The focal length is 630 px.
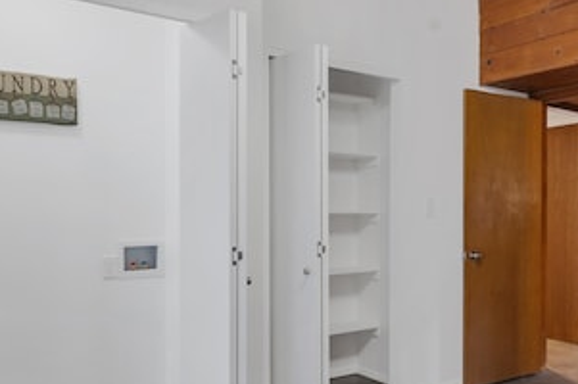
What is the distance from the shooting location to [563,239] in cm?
548

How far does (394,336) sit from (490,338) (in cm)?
77

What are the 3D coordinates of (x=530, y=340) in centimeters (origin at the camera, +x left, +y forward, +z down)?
(-181, 442, 112)

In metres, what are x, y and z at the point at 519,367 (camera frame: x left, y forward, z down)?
(-1.70, 4.35, 1.30)

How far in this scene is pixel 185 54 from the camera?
3093mm

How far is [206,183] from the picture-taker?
2.90 m

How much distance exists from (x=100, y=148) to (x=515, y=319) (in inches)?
118

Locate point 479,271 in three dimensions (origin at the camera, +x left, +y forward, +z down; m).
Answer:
(-1.33, 4.21, 0.56)

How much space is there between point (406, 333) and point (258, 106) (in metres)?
1.82

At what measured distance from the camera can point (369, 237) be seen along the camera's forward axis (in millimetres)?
4636

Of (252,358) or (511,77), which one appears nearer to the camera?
(252,358)

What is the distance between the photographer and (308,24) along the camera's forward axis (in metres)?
3.77

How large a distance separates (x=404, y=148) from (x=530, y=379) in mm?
1958

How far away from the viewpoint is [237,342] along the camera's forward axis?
2.74m

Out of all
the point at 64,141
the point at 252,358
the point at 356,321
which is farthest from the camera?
the point at 356,321

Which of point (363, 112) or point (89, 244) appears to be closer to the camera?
point (89, 244)

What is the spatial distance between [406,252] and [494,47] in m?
1.59

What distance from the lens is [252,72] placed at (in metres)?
3.20

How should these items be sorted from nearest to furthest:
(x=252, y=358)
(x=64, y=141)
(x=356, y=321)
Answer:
(x=252, y=358), (x=64, y=141), (x=356, y=321)

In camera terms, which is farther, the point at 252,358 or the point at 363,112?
the point at 363,112

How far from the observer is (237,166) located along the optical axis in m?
2.76

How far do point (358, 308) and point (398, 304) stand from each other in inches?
27.9

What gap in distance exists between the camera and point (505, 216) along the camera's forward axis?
14.2ft
